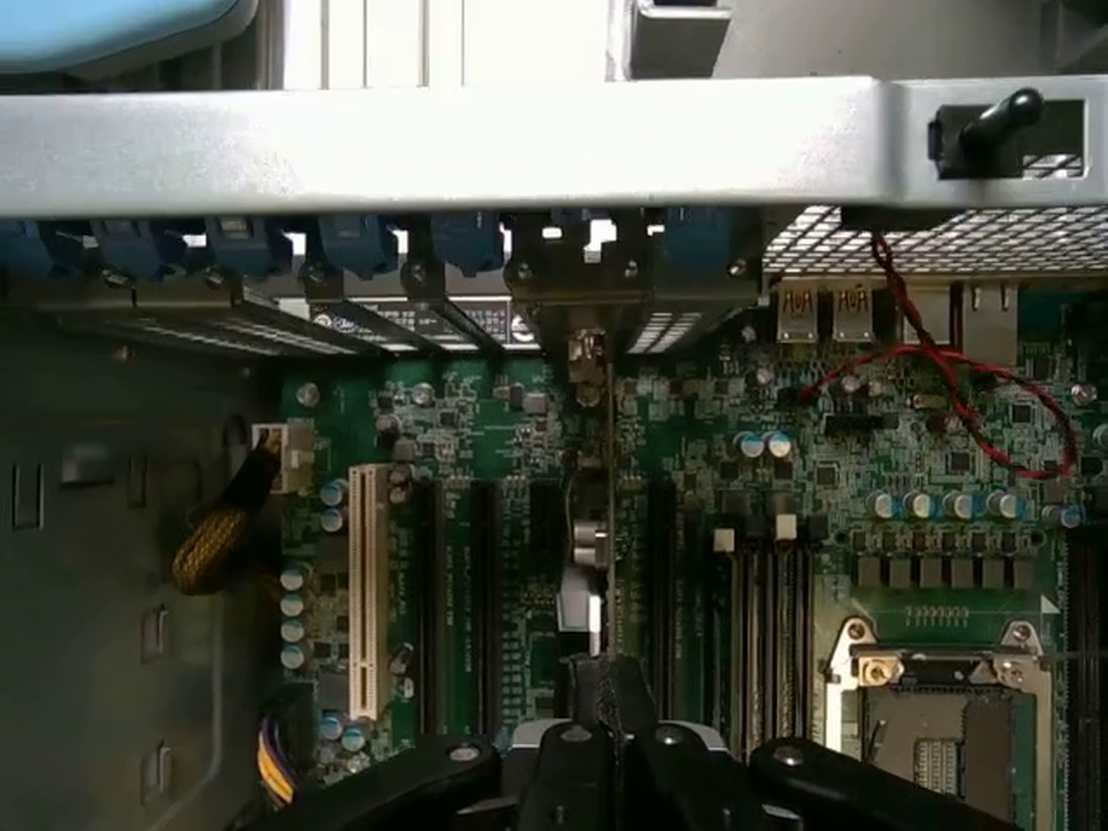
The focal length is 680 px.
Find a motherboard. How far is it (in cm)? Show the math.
Position in the image: (828, 572)
Opposite edges: (283, 536), (1082, 563)
Size in the image = √((1082 - 283)² + (563 - 536)²) = 799 px
Physical size ≈ 28.0 cm
Distance = focal length · physical size / size in the image = 680 · 28.0 / 799 = 23.8 cm
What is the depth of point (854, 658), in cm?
23.4
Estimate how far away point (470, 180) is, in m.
0.09
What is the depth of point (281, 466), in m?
0.22
